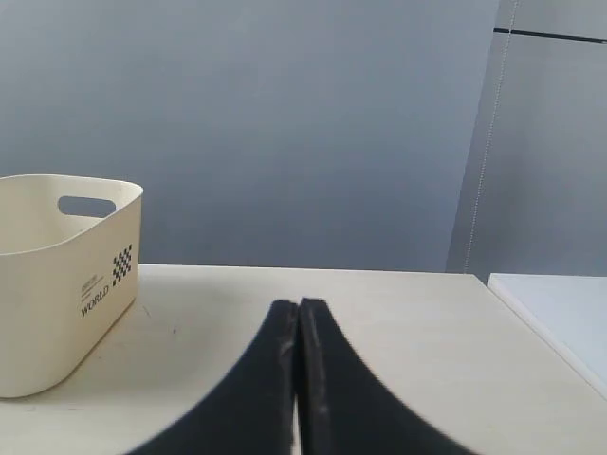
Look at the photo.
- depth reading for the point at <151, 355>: 0.483 m.
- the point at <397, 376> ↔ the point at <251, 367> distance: 0.435 m.
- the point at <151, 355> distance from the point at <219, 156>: 0.536 m.
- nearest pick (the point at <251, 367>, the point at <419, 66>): The point at <251, 367>.
